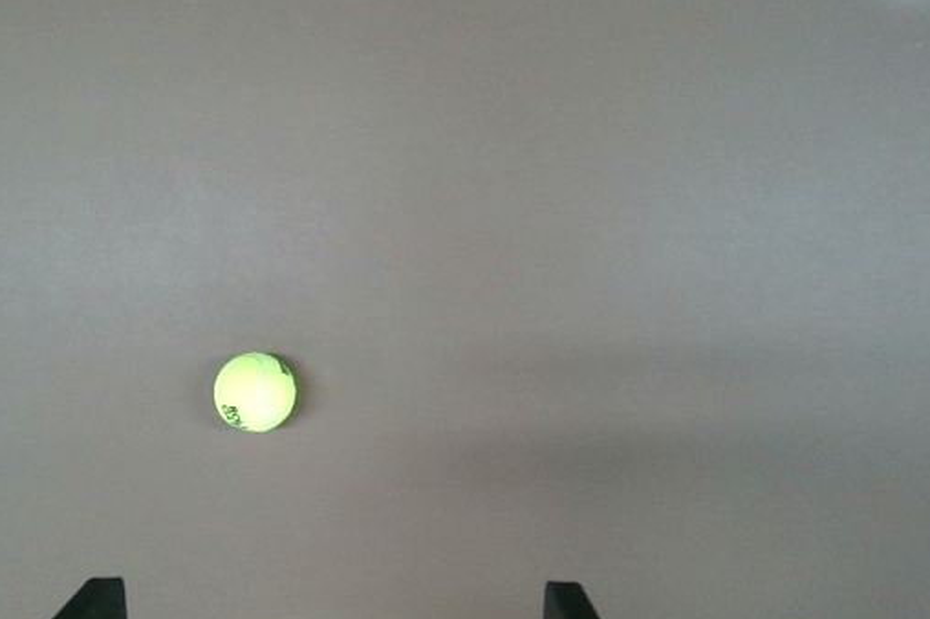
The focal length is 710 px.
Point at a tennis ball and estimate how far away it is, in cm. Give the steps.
Pixel: (253, 383)
Edge pixels: (226, 420), (283, 363)
Size in the image = sqrt((283 - 226)**2 + (420 - 363)**2) = 81 px
True size ~ 6.7 cm
Depth = focal length * true size / size in the image = 710 * 6.7 / 81 = 58.7 cm
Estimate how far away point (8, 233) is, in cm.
62.7
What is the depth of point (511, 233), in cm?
62.9
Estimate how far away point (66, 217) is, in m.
0.626
